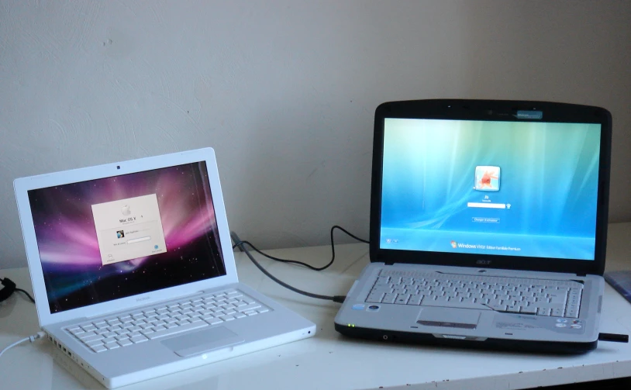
estimated depth of the black acer laptop at (486,225) = 1.6 m
sensor-to-point (91,181) distance = 1.5 m
depth reading for the black cable at (299,262) = 1.7 m
